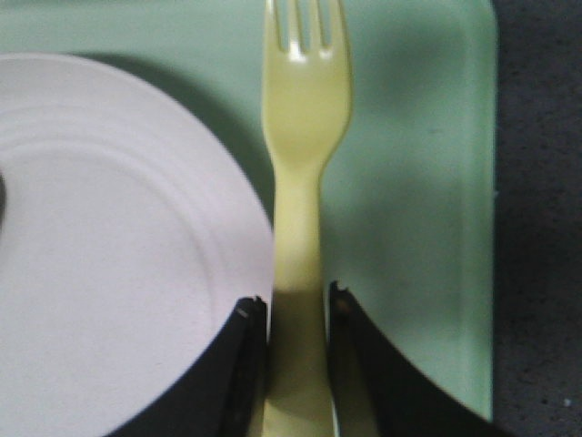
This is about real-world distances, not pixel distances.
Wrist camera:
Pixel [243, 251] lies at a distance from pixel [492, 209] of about 0.11 m.
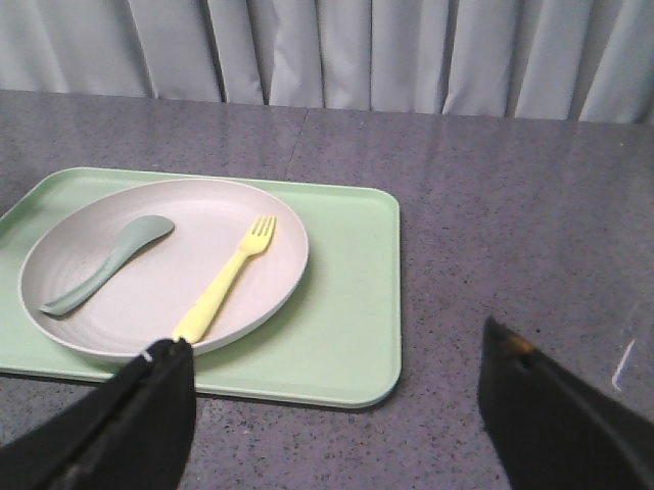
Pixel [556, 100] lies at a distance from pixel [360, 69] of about 0.27 m.
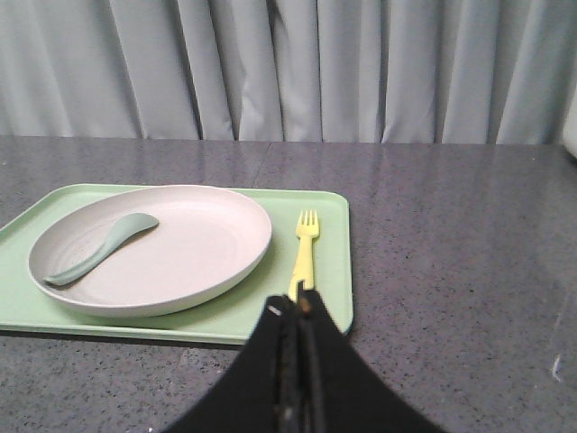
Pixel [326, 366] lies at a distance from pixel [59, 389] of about 0.30 m.
